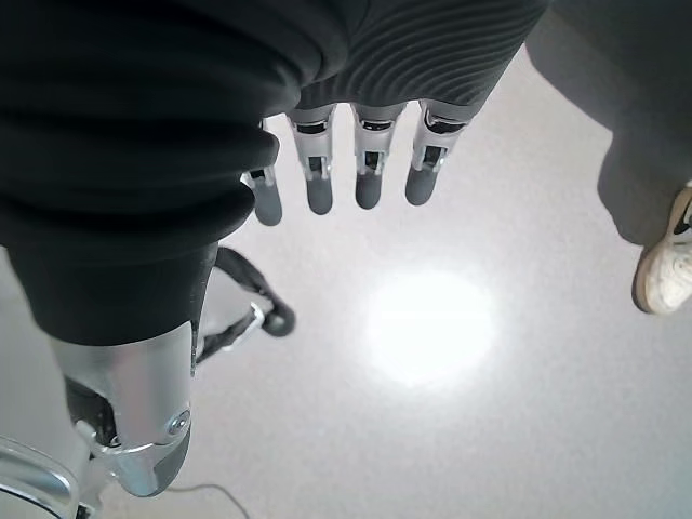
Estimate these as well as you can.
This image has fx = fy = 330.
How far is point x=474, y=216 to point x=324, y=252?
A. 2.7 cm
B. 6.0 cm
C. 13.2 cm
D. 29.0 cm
D
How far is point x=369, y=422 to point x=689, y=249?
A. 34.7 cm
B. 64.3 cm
B
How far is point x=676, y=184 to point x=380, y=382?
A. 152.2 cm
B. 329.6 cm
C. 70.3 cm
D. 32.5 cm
C
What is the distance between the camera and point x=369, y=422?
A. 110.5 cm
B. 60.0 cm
B
